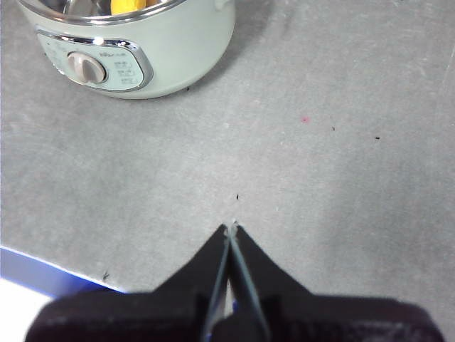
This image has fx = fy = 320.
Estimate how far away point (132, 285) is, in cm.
33.6
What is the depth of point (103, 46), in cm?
31.3
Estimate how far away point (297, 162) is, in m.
0.384
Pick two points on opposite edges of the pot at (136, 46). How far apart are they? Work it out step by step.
Real size ≈ 20.6 cm
Edge pixels: (43, 49), (225, 49)
Apparent size = 225 − 43 = 182 px
